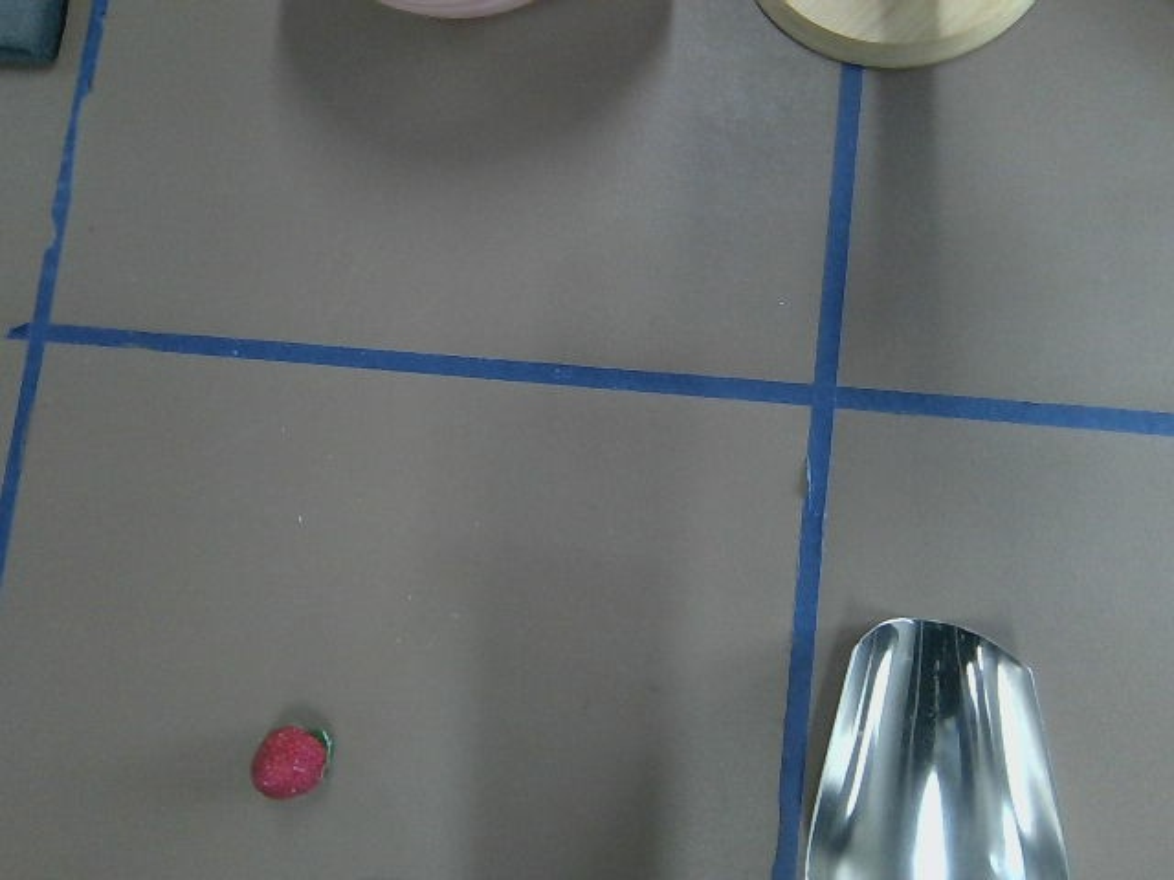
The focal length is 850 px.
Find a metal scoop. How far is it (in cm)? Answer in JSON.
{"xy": [936, 787], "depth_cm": 34.2}
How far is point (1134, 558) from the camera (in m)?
0.357
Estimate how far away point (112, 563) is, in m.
0.422
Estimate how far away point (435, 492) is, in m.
0.403
